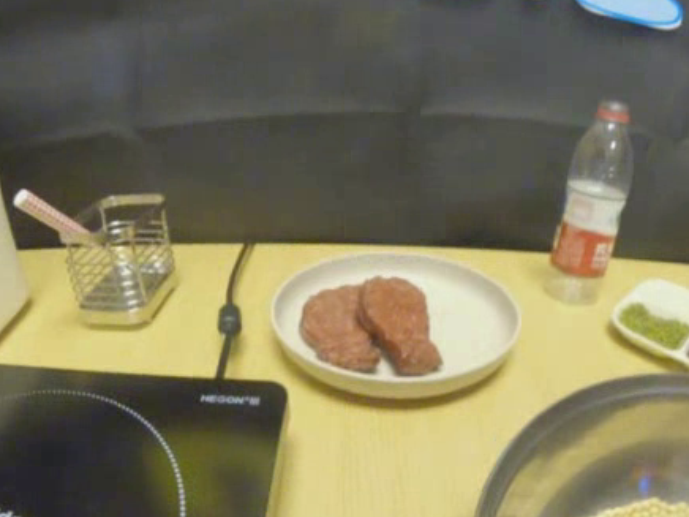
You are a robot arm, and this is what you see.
### How far into the scene is pixel x=310, y=291, counting from the camera? Answer in m. Digits only.
0.485

### Find the depth of pixel x=624, y=370. Answer in m. Digits only.
0.380

### Straight-line distance, pixel x=143, y=226 to pixel x=615, y=400? Answer in m. Digits only.
0.429

### How far back from the lens is pixel x=143, y=226? Answer in m. Digits only.
0.463

### Is pixel x=661, y=479 set back farther from the camera than pixel x=582, y=198?
no

### Guess how far pixel x=534, y=356 is from the lens. Answer in m. Digits only.
0.404

### What's the depth of pixel x=615, y=400 in this frame? Answer in m. Digits only.
0.235

### I'd like to know the distance between pixel x=661, y=479 and pixel x=582, y=198. Answer in m. Digits only.
0.316

